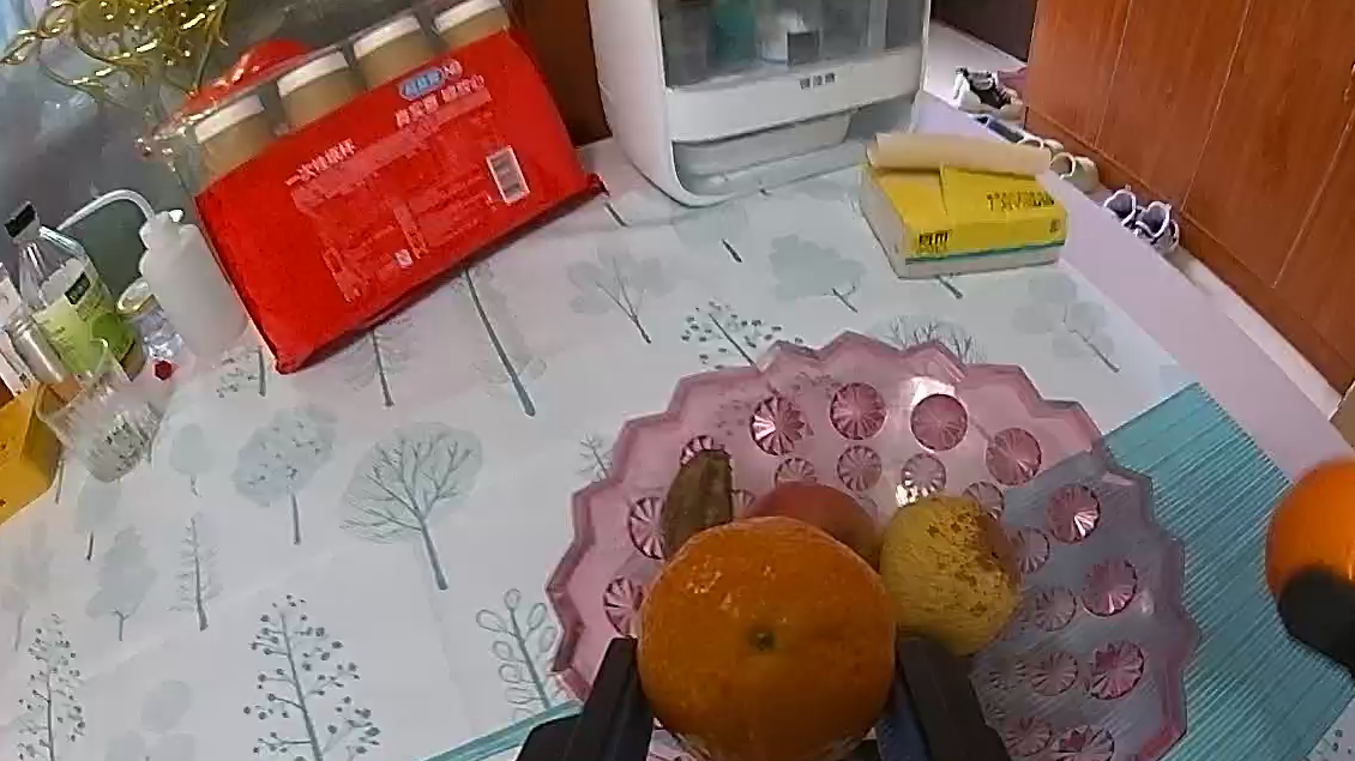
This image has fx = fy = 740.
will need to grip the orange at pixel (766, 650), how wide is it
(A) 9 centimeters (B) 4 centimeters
B

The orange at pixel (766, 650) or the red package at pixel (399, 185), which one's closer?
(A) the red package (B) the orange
B

